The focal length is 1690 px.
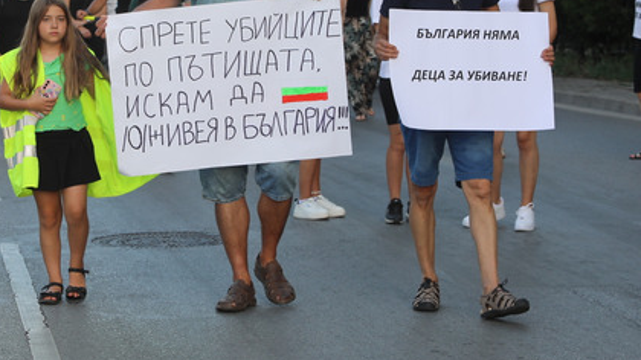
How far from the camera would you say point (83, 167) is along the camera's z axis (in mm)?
7970

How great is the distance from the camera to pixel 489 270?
7.50 meters

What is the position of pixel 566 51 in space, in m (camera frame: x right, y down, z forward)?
(3.54, -1.87, 24.70)

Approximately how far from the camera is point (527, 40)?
25.8ft

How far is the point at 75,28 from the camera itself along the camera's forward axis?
8133 mm

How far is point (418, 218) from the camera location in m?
7.75

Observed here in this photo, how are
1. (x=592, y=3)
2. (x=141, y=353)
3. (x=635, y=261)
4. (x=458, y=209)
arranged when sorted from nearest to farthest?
(x=141, y=353), (x=635, y=261), (x=458, y=209), (x=592, y=3)

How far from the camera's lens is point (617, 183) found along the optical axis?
12408mm

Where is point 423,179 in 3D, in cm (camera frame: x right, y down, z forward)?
(46, 0, 768)

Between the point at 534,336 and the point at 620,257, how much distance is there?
7.13 ft

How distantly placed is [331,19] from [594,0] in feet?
51.8

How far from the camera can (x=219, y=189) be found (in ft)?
25.2

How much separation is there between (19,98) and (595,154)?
742 centimetres

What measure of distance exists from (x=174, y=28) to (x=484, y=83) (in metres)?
1.42

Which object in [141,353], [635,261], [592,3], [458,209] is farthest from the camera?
[592,3]

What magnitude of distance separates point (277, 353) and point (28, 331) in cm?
116

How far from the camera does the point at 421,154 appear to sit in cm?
767

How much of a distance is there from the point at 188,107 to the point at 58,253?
0.99 meters

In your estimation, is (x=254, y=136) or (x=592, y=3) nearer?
(x=254, y=136)

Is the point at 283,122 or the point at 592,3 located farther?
the point at 592,3

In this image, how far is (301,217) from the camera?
418 inches

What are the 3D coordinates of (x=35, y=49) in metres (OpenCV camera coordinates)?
(-1.34, -0.62, 7.90)
